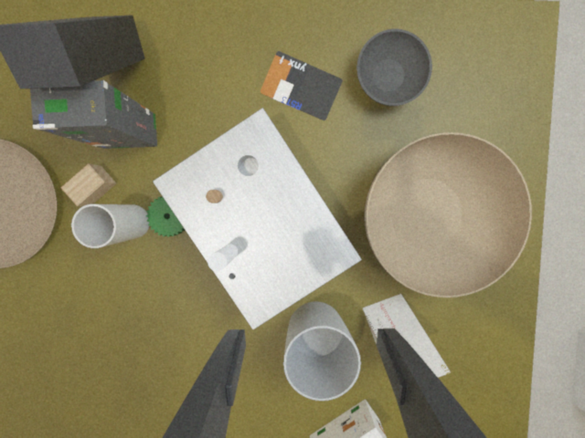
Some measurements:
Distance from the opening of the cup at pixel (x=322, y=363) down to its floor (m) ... 0.076
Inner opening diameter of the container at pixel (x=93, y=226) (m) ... 0.040
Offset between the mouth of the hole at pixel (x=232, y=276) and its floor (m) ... 0.013
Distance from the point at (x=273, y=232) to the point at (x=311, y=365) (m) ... 0.172
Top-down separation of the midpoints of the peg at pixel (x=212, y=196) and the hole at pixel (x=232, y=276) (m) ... 0.080
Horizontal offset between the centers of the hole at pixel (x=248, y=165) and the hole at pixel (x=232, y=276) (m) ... 0.110
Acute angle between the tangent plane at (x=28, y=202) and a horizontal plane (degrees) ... 0
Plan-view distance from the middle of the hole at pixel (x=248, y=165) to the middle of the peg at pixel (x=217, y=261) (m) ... 0.087
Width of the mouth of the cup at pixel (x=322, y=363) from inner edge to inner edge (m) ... 0.071
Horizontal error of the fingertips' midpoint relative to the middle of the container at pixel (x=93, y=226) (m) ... 0.208
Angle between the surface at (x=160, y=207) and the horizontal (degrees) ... 0
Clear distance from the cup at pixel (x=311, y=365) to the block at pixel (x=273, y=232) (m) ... 0.025
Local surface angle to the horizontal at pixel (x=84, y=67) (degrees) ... 90
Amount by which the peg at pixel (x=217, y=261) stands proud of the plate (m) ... 0.051
